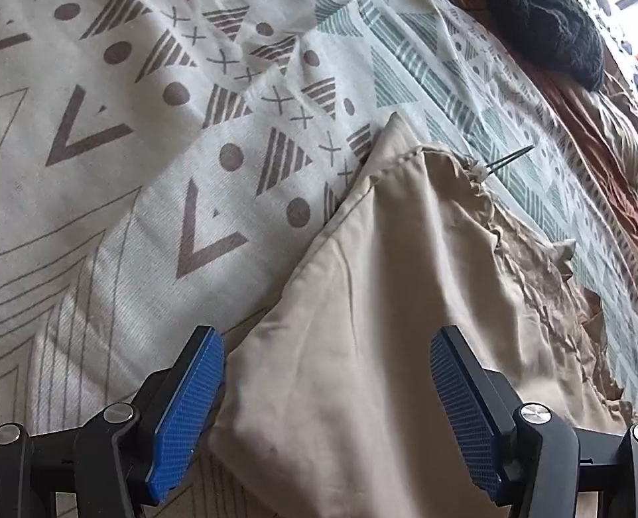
(1) I need to know which is nearer the camera, point <624, 22> or point <251, 114>.
Solution: point <251, 114>
(2) I need to know which is nearer the camera, point <109, 289> or point <329, 317>.
Solution: point <109, 289>
(3) I need to know which is nearer the camera, point <536, 438> or point <613, 187>.
Solution: point <536, 438>
